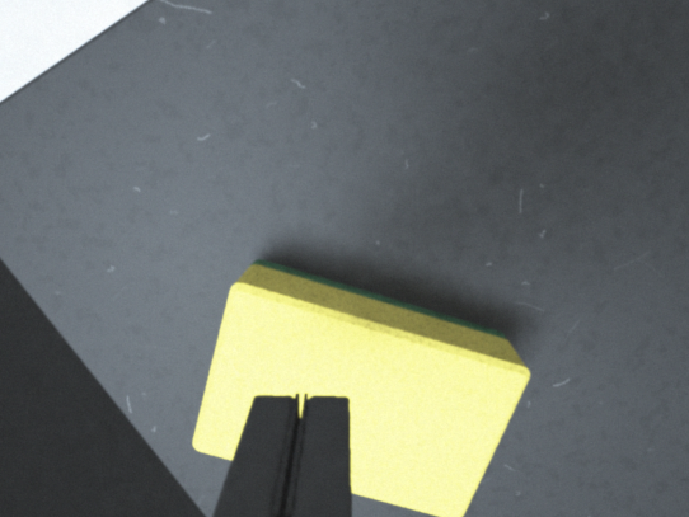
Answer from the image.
the sponge seen at x=389, y=371 camera range: 15 centimetres
which farther pixel x=437, y=127 vs pixel x=19, y=81: Pixel x=19, y=81
depth order pixel x=159, y=504 vs pixel x=598, y=164 - farther: Pixel x=159, y=504
pixel x=477, y=436/pixel x=37, y=376 closer to camera: Pixel x=477, y=436
pixel x=488, y=313 depth estimate: 17 centimetres
range the sponge seen at x=389, y=371 to pixel x=477, y=436: 4 centimetres
true distance pixel x=159, y=504 to pixel x=19, y=81: 101 centimetres
